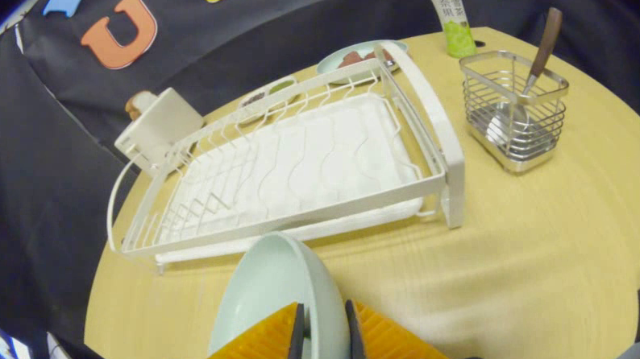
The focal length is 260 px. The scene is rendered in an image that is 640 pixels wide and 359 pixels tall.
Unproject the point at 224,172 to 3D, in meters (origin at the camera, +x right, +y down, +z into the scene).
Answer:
(-0.155, -0.015, 0.403)

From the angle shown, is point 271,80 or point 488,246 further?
point 271,80

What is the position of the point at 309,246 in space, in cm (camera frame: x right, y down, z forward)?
(-1.0, 7.6, 24.9)

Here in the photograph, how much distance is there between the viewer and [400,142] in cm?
30.2

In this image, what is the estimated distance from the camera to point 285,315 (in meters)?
0.12

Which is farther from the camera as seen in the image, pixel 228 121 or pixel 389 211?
pixel 228 121

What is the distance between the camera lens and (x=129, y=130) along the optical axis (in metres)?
0.44

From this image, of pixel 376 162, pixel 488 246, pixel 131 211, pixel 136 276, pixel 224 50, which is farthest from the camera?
pixel 224 50

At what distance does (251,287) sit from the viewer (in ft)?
0.69

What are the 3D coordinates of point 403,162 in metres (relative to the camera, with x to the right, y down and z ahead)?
(0.091, -0.022, 0.274)

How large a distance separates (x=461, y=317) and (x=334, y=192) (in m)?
0.19

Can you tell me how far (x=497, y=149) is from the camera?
21.8cm

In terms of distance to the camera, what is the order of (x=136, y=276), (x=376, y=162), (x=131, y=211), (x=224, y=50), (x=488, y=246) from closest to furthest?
(x=488, y=246) → (x=376, y=162) → (x=136, y=276) → (x=131, y=211) → (x=224, y=50)

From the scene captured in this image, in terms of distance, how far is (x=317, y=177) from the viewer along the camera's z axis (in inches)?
12.17

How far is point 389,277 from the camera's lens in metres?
0.20

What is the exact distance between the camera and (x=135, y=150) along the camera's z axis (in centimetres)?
45.9

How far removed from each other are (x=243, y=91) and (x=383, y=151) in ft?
2.16

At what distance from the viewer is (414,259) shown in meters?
0.20

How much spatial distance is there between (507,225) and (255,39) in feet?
2.63

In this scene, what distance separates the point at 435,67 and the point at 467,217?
1.221 feet

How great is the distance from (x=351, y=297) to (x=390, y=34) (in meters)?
0.80

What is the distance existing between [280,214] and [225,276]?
108mm

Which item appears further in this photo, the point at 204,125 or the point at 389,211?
the point at 204,125
